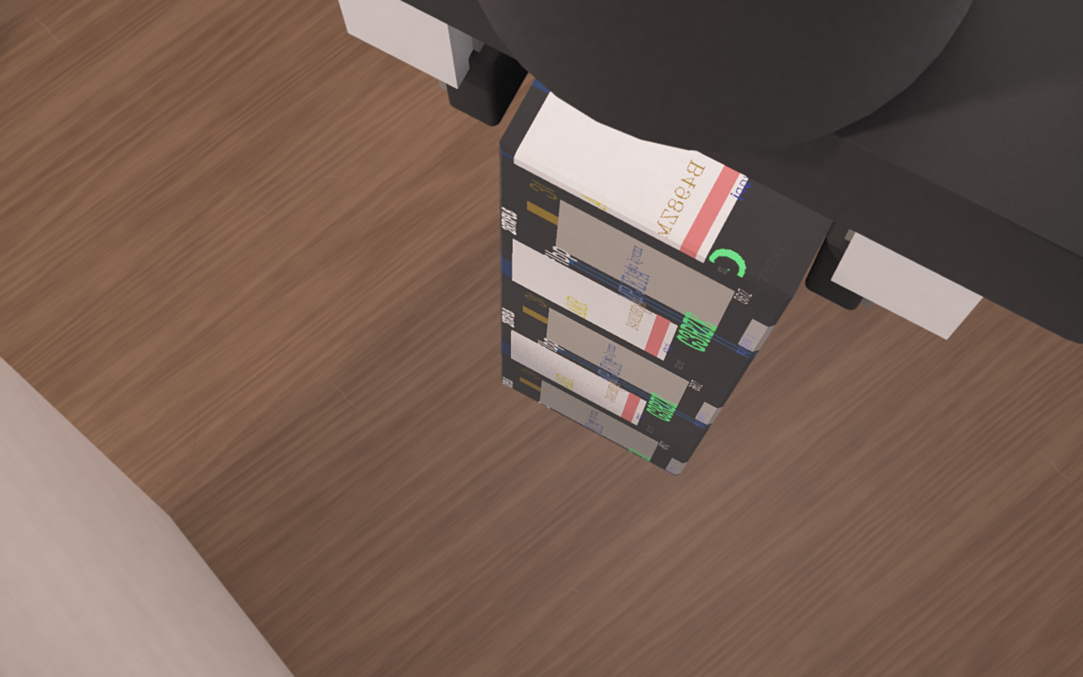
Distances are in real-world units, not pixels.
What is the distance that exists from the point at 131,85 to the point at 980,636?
77.9 centimetres

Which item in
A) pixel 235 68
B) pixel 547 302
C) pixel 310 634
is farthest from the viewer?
pixel 235 68

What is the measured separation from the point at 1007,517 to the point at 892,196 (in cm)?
137.0

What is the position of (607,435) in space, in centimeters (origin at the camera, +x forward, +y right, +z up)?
(47.5, 1.5, -2.2)

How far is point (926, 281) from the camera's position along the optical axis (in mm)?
274

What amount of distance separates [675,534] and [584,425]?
43.05 inches

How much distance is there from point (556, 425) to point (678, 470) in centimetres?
111.2

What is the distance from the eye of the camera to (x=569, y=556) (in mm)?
1557

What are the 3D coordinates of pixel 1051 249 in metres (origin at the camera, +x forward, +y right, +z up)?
(0.227, 0.055, 0.010)

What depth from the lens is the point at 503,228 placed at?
339 mm

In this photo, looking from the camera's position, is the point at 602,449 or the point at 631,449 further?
the point at 602,449

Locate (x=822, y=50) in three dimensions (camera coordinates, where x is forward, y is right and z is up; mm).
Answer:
(196, 26, 27)

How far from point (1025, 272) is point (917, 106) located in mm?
25

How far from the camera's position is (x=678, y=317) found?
33.4cm

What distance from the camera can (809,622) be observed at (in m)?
1.545

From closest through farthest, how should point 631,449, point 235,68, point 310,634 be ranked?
point 631,449
point 310,634
point 235,68

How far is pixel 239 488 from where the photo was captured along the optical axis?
157.0cm

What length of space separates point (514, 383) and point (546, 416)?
111.0 centimetres

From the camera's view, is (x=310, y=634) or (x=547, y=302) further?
(x=310, y=634)

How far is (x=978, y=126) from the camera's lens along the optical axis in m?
0.229

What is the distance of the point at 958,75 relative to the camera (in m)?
0.230

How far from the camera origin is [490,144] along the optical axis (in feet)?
5.371

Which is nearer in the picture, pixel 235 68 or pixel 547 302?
pixel 547 302
